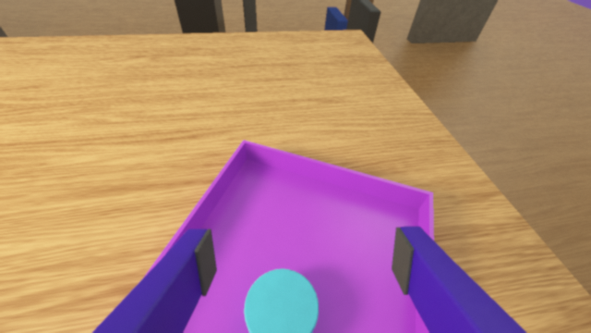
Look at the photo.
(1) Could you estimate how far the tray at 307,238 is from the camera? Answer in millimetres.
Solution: approx. 262 mm
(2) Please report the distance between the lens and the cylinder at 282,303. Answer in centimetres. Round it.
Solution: approx. 20 cm
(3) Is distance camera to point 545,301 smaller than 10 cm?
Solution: no
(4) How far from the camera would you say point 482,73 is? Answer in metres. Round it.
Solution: approx. 2.09 m
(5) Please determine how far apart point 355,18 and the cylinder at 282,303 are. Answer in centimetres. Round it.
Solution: approx. 136 cm
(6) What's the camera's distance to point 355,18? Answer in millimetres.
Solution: approx. 1252 mm
